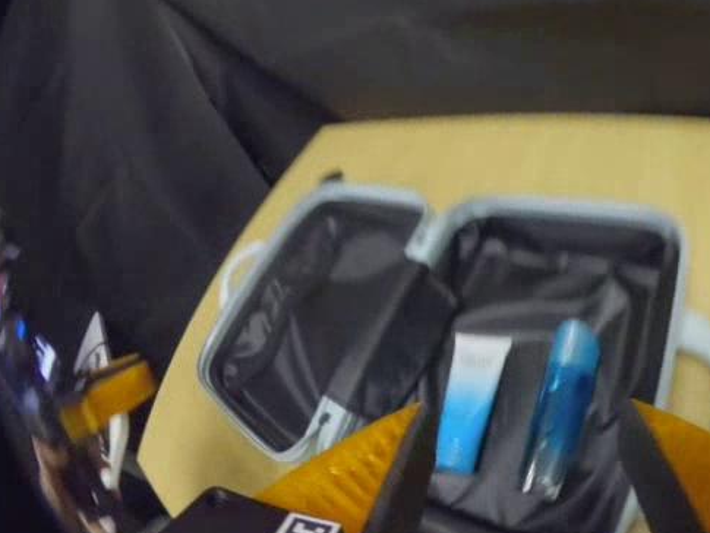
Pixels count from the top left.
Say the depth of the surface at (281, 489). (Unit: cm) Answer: 10.5 cm
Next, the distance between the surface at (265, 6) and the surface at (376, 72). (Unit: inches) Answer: 7.7 in
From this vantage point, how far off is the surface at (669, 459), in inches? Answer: 3.5 in
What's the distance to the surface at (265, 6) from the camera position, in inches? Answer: 21.6 in
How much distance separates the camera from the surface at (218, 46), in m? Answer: 0.604 m
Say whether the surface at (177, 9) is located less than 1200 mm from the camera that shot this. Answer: yes
